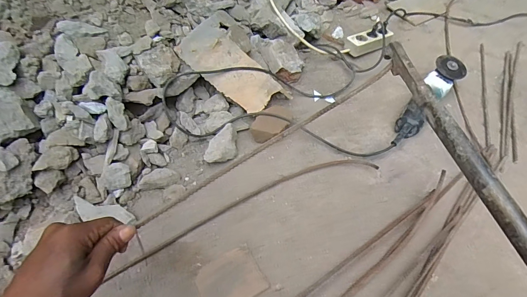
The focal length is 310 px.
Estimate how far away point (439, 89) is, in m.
0.76
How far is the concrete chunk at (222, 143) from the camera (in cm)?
74.3
